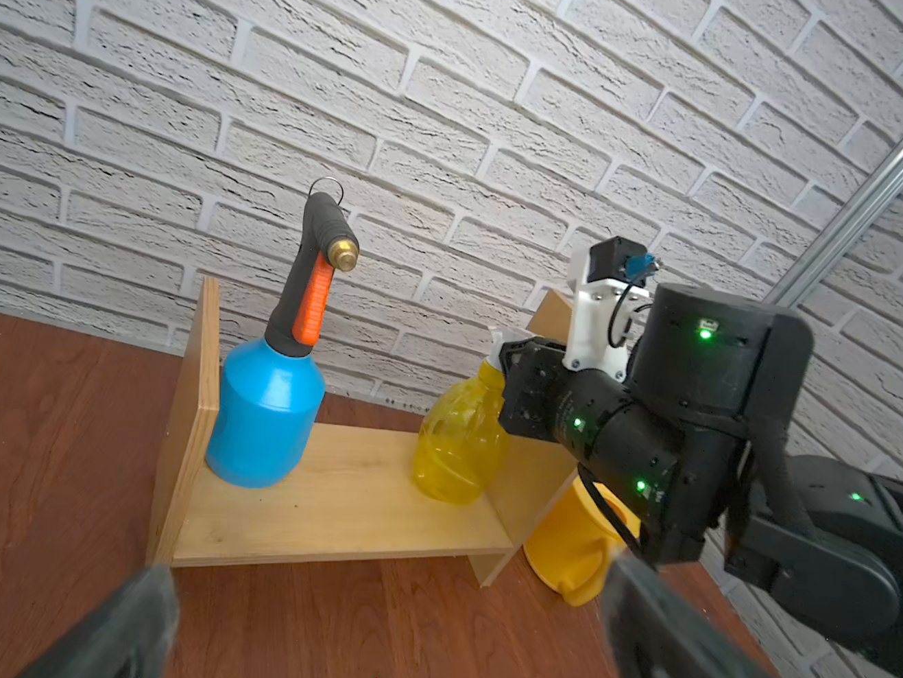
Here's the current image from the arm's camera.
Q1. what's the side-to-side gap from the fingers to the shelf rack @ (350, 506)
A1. left by 40mm

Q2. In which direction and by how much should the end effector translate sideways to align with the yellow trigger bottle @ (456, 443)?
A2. right by 61mm

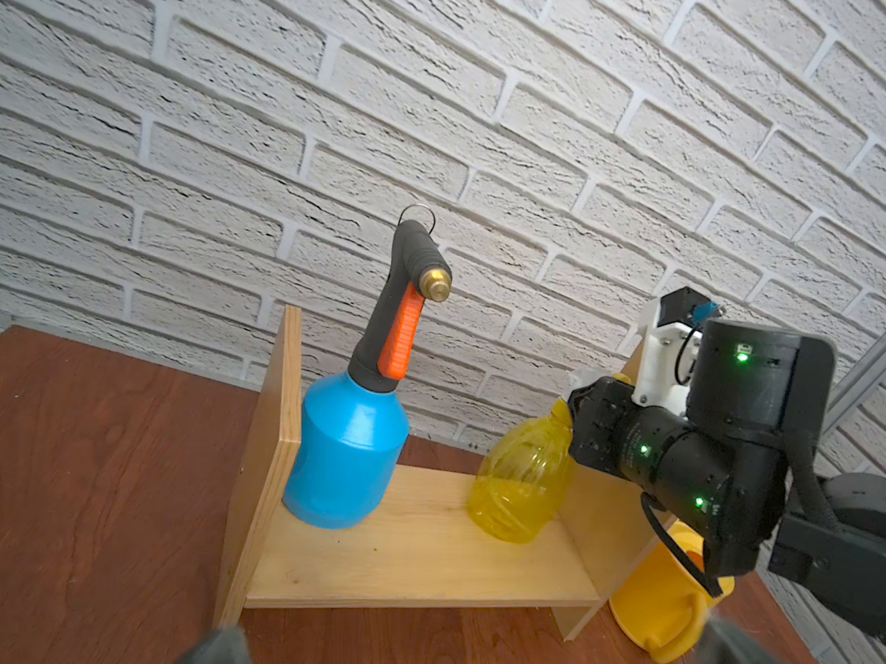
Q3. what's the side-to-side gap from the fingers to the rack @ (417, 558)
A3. left by 51mm

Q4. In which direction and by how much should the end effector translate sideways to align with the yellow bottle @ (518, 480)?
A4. right by 40mm

